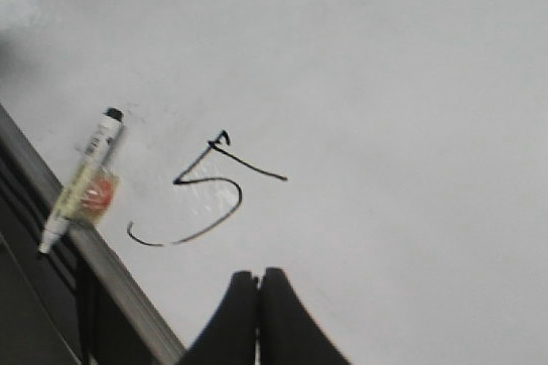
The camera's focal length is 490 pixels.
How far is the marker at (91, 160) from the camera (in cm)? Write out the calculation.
Real span: about 12.0 cm
Edges: (41, 252), (119, 111)
Span in pixels = sqrt((119 - 41)^2 + (252 - 111)^2) = 161 px
Depth = focal length * real span / span in pixels = 490 * 12.0 / 161 = 36.5 cm
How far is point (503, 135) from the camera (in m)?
0.286
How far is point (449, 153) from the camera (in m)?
0.295
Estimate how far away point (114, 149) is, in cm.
40.0
